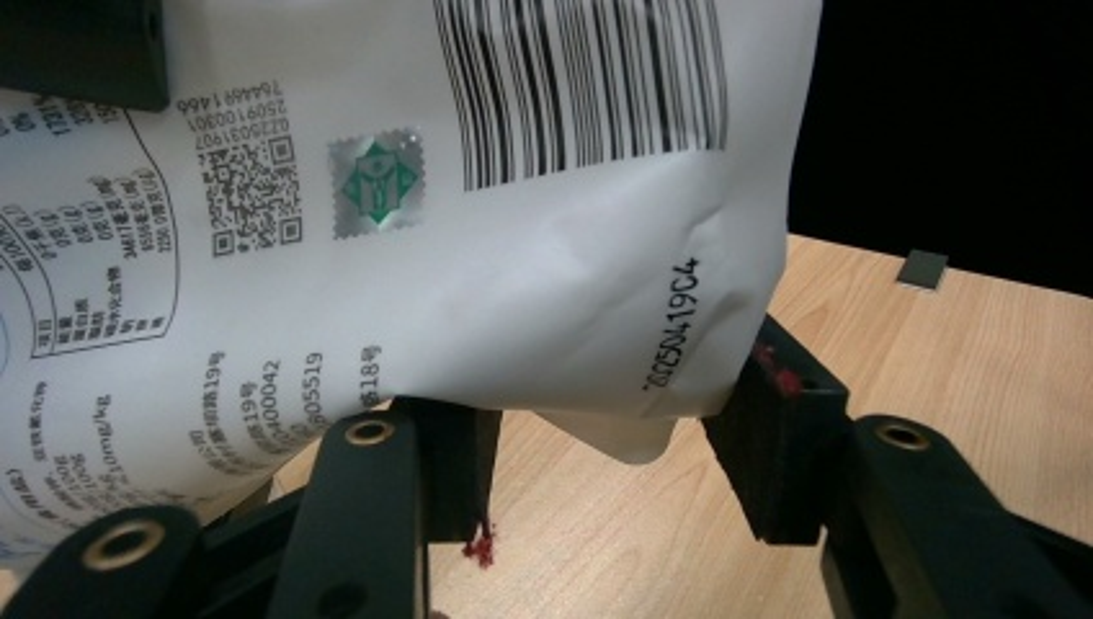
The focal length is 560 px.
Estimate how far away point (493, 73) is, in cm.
5.8
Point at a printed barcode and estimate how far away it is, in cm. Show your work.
Location: (589, 86)
Endpoints: (454, 95), (719, 51)
Span in pixels = √((719 - 454)² + (95 - 51)²) = 269 px
True span ≈ 2.7 cm
Depth = focal length × true span / span in pixels = 560 × 2.7 / 269 = 5.6 cm
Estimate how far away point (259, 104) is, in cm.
6.2
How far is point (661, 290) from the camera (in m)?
0.06
